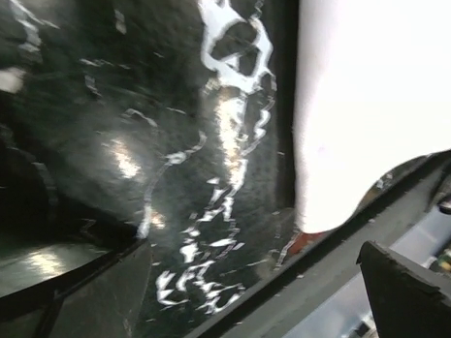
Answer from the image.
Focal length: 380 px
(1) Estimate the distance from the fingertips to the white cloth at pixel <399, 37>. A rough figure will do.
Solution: Distance is 4 inches.
